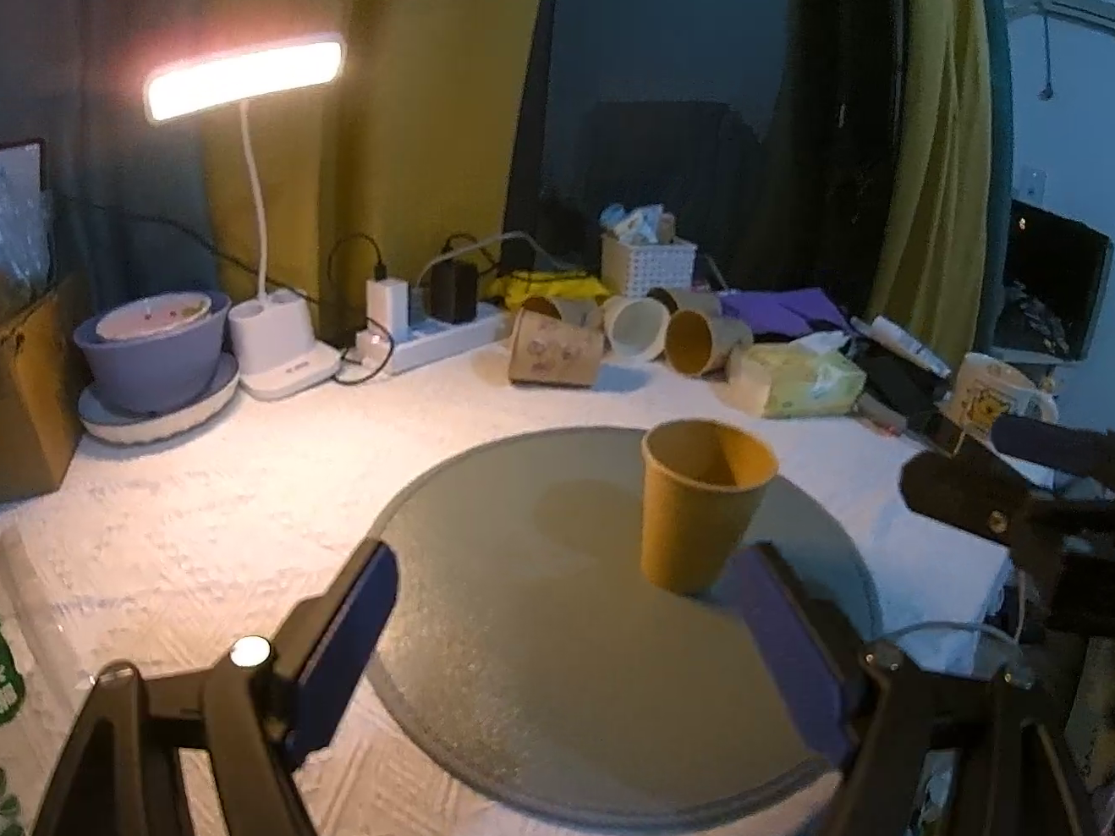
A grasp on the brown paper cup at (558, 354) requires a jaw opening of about 0.06 metres.
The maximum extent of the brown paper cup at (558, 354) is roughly 0.09 metres.
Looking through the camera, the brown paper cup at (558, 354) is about 0.47 metres away.
